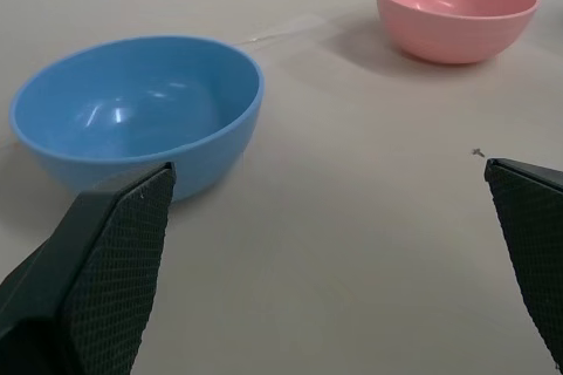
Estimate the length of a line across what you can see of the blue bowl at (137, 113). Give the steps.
Real size ≈ 12.8 cm
Endpoints: (13, 100), (254, 126)
Size in the image = √((254 - 13)² + (126 - 100)²) = 242 px
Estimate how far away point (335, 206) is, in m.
0.248
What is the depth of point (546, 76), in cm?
36.4
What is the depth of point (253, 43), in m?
0.419
